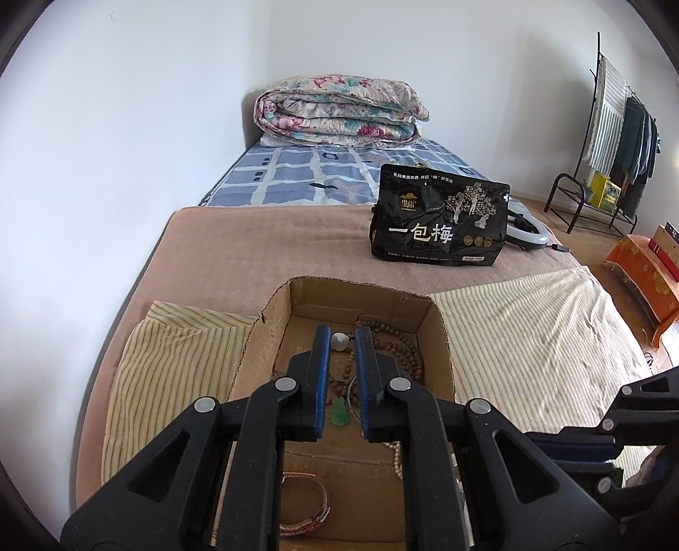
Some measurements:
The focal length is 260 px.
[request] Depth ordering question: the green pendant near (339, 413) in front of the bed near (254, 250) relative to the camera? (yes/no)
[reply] Yes.
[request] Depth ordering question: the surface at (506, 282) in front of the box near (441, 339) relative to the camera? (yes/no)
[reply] No.
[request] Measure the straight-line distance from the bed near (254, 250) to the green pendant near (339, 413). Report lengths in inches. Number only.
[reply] 11.5
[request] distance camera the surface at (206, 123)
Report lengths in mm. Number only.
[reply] 562
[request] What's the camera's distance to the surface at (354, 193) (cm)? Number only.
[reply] 63.1
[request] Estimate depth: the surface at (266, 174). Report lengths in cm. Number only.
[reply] 74.2
